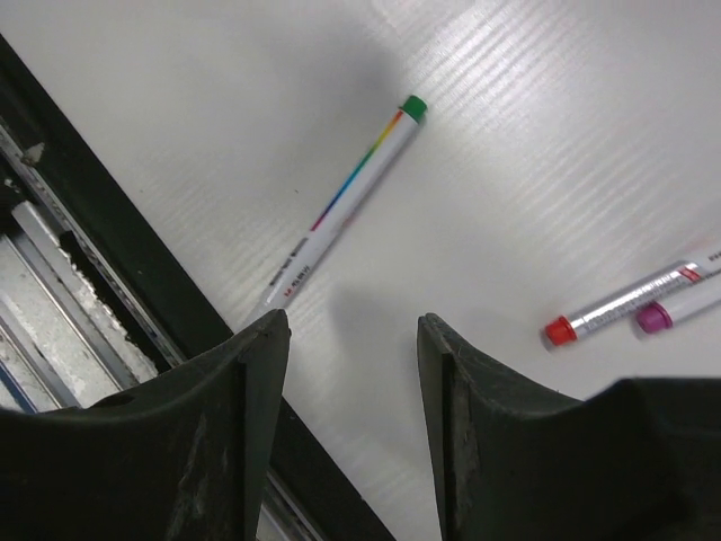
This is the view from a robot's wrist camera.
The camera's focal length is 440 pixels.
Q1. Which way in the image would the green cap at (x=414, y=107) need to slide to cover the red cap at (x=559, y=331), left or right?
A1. Right.

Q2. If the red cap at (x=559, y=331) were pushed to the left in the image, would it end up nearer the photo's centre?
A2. Yes.

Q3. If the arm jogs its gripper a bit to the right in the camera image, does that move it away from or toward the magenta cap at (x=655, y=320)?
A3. Toward.

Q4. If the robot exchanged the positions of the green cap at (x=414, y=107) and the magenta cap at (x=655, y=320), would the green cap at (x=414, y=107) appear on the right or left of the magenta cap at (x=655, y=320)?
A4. Right.

